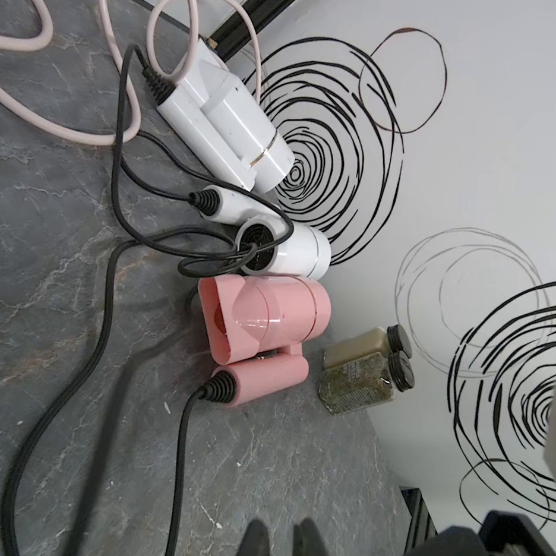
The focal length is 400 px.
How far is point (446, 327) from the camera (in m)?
0.579
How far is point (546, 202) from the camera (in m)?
0.499
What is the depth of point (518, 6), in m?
0.475
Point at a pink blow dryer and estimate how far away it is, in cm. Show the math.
Pixel: (261, 312)
Edge pixels: (260, 276), (283, 387)
Apparent span = √((283 − 260)² + (387 − 276)²) = 113 px
Physical span ≈ 10.3 cm
Distance = focal length × physical span ÷ apparent span = 400 × 10.3 ÷ 113 = 36.5 cm
